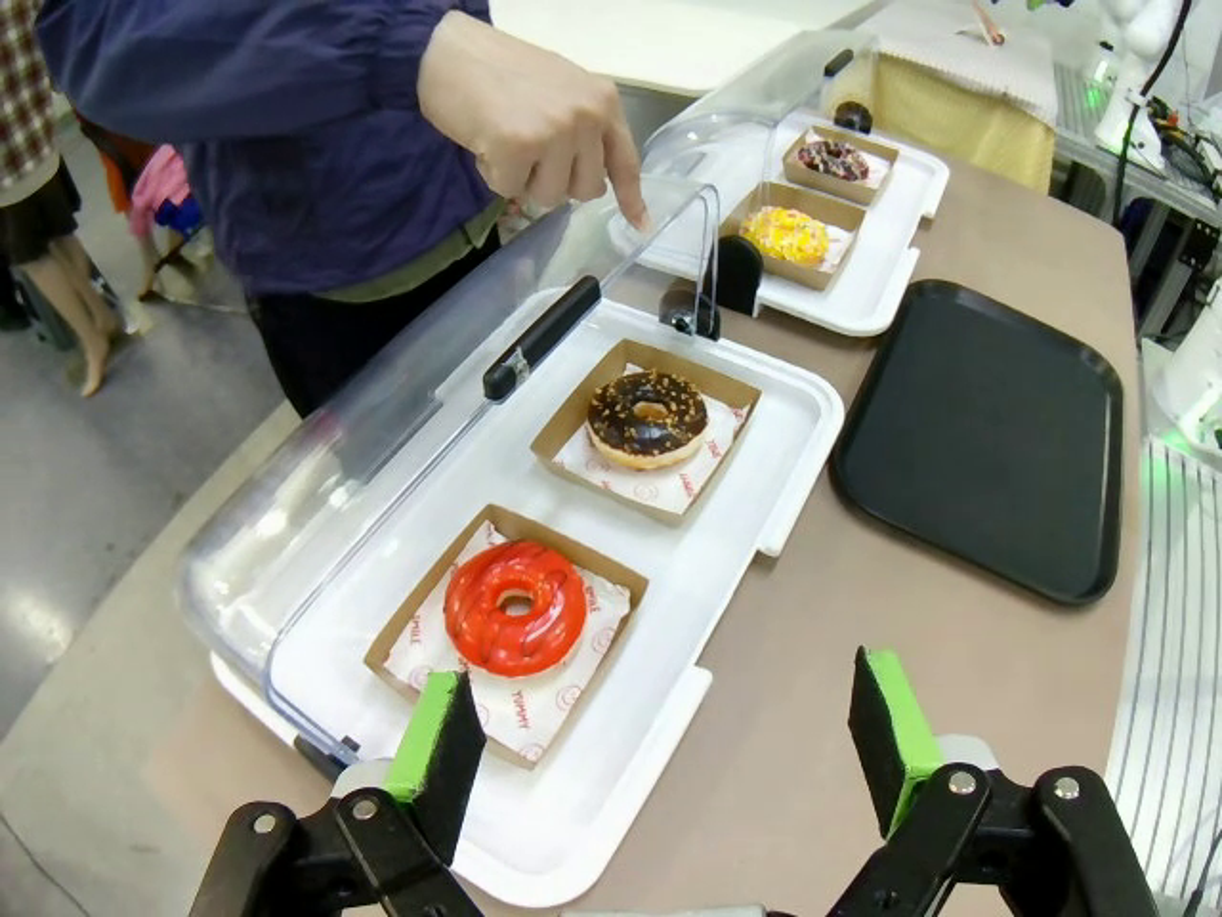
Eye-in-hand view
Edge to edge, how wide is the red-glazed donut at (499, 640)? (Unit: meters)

Something like 0.089 m.

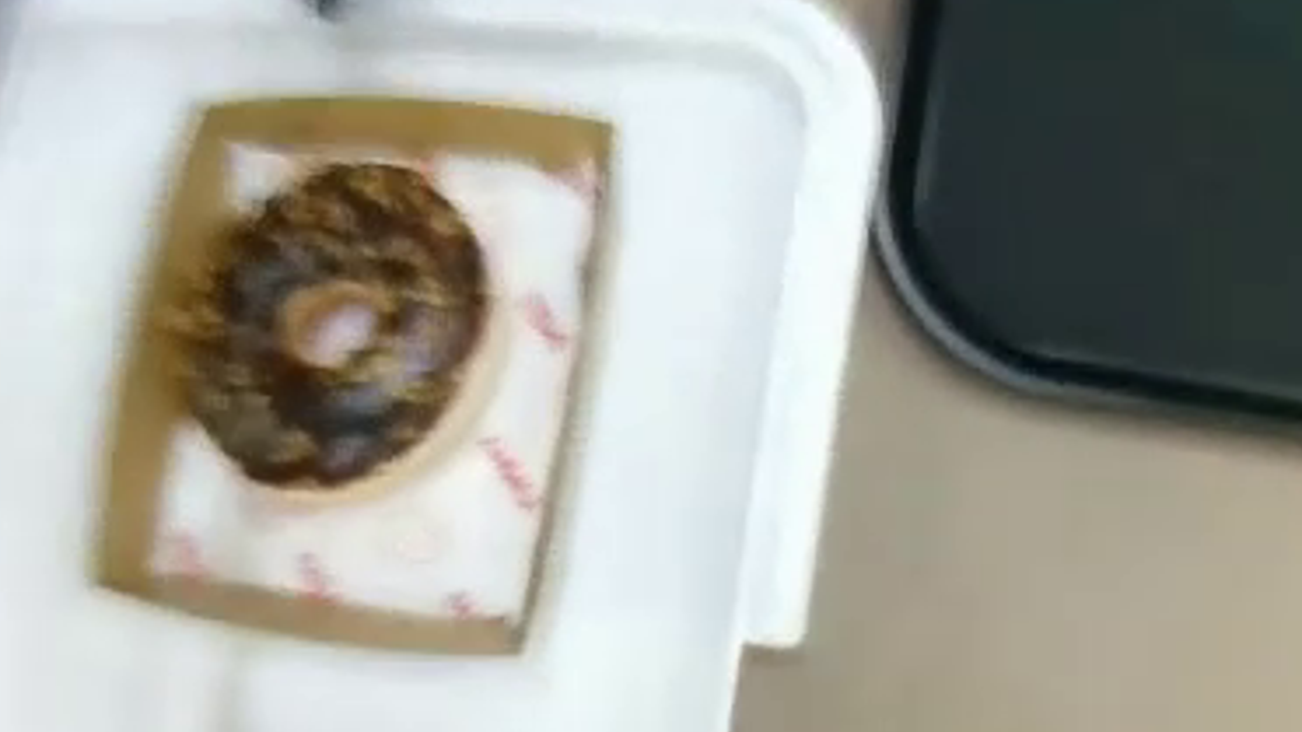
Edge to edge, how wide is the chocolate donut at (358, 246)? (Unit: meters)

Something like 0.091 m.

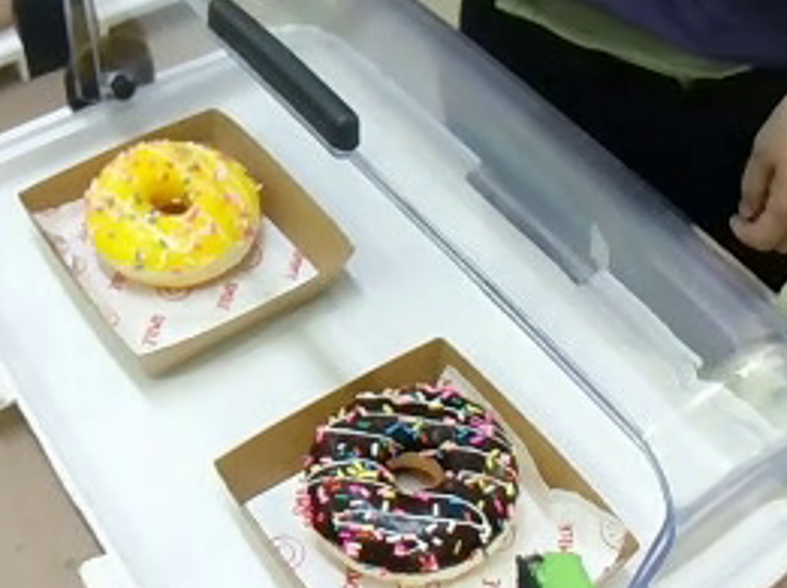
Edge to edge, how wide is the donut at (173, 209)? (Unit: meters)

Something like 0.093 m.

